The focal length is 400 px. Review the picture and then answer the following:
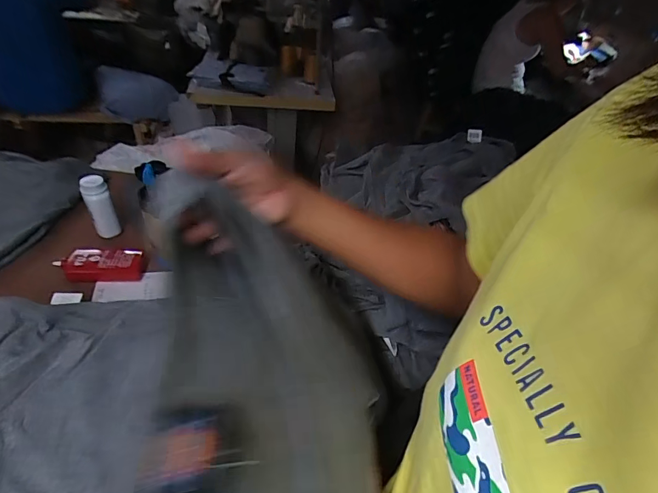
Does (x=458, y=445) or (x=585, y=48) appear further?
(x=585, y=48)

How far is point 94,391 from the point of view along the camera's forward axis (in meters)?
0.39

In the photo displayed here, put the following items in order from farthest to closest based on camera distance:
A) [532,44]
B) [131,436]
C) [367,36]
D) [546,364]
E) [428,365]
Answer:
[367,36] > [532,44] > [428,365] > [131,436] > [546,364]

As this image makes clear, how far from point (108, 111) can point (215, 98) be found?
1.928 feet

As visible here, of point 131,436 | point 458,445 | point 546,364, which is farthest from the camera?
point 131,436

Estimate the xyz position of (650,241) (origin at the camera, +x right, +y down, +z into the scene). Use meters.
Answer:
(0.139, -0.002, 0.170)

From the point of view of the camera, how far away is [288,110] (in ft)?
4.39

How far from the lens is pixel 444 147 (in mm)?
816

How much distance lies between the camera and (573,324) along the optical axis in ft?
0.61

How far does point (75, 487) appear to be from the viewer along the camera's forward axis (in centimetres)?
33.5

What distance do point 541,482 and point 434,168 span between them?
59.4cm

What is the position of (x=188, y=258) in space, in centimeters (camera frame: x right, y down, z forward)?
(-9.2, 0.8, 26.1)

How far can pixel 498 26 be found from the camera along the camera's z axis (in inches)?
74.27

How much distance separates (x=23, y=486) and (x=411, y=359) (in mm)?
438

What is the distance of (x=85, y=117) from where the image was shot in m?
1.55

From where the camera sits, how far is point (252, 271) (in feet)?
0.95

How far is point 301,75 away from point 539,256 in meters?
1.25

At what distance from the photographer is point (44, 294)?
568 millimetres

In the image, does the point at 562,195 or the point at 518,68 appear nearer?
the point at 562,195

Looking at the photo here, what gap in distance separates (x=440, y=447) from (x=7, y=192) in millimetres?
779

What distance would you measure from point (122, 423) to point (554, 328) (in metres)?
0.38

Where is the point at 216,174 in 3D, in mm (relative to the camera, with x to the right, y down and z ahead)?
(-92, -59, 322)

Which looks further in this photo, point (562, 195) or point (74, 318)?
point (74, 318)
